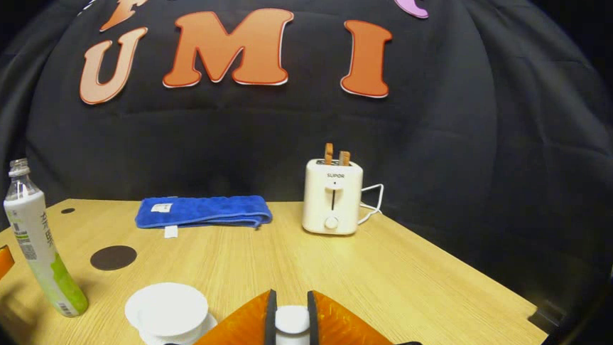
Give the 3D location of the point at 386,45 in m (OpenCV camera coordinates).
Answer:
(0.314, -0.561, 0.710)

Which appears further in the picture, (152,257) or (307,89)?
(307,89)

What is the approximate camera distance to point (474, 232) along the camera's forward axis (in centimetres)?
76.6

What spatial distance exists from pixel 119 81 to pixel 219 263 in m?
0.75

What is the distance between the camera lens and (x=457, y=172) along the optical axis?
78.3 centimetres

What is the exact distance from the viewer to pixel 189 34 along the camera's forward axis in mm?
541

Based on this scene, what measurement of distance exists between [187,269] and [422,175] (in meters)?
0.85

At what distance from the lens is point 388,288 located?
29.9 centimetres

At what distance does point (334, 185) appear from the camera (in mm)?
485

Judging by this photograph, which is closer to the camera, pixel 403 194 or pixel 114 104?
pixel 114 104

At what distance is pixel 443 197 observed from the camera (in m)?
0.80

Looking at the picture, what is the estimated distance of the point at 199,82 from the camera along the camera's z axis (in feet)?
1.97

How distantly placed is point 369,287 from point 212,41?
2.716 ft

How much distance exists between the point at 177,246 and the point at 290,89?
58.4cm

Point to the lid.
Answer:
(292,322)

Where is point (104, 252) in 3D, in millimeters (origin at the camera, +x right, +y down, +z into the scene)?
(-392, 167, 284)

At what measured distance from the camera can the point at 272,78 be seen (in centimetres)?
64.8

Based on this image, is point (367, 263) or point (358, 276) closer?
point (358, 276)
